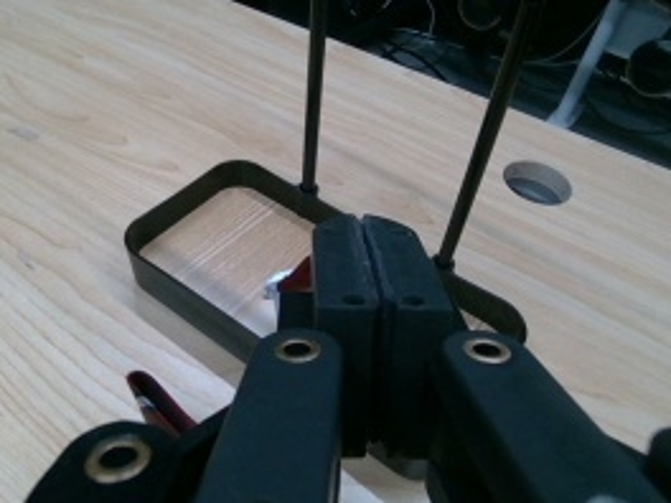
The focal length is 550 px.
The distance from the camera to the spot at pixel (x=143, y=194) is 0.352m.
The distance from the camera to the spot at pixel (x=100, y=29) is 0.493m.
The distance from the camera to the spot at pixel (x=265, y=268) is 0.307m.
